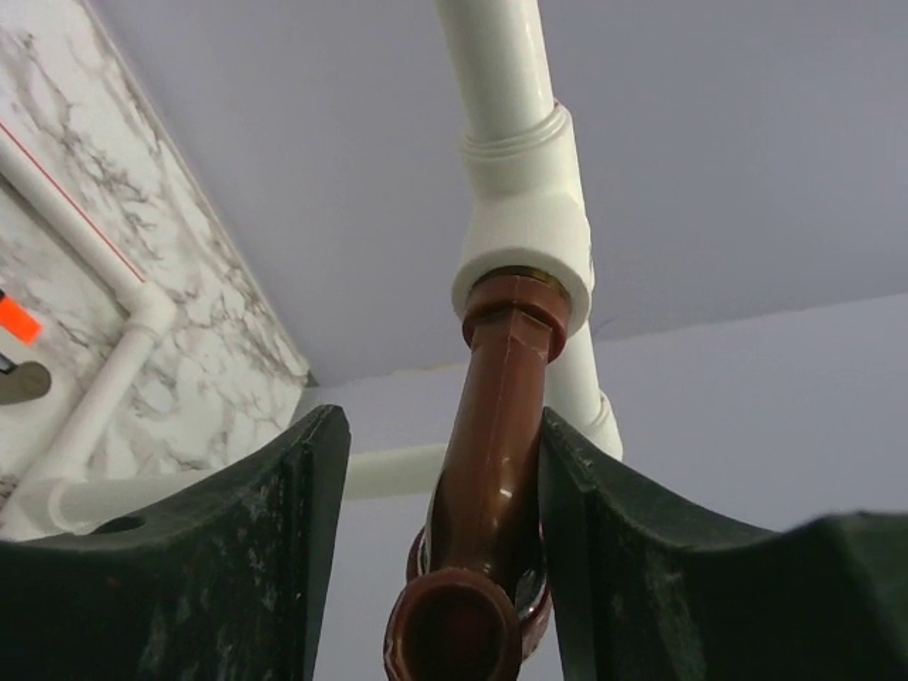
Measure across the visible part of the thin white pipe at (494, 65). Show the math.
Physical size: about 2.1 cm
Opposite edges: (456, 72), (545, 57)
Apparent size = sqrt((545 - 456)^2 + (72 - 57)^2) = 90 px
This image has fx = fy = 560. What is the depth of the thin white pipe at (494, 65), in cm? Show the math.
Depth = focal length * physical size / apparent size = 560 * 2.1 / 90 = 13.1 cm
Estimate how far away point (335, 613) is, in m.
0.542
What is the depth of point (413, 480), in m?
0.287
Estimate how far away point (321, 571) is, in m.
0.120
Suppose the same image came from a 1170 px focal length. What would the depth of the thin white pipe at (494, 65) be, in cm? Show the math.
Depth = focal length * physical size / apparent size = 1170 * 2.1 / 90 = 27.3 cm
